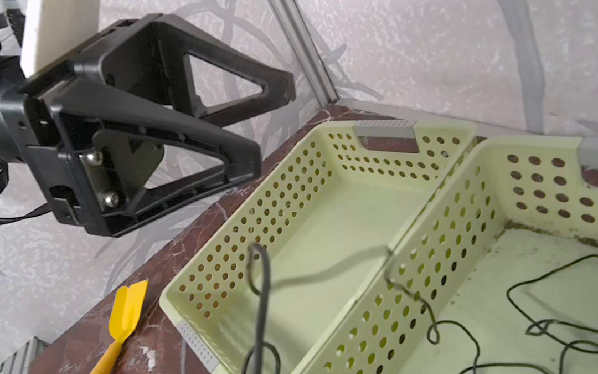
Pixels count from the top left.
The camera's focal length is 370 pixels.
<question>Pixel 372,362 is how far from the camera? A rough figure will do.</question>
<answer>289 mm</answer>
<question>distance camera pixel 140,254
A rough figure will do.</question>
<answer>692 mm</answer>
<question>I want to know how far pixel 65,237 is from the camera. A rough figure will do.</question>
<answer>621 mm</answer>
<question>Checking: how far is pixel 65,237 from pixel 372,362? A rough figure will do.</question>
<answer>585 mm</answer>
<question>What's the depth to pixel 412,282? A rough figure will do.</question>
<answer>306 mm</answer>
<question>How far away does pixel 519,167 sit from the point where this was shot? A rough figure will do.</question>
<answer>328 mm</answer>
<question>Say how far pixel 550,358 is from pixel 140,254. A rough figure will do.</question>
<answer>636 mm</answer>
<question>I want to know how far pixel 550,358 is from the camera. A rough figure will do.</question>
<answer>276 mm</answer>
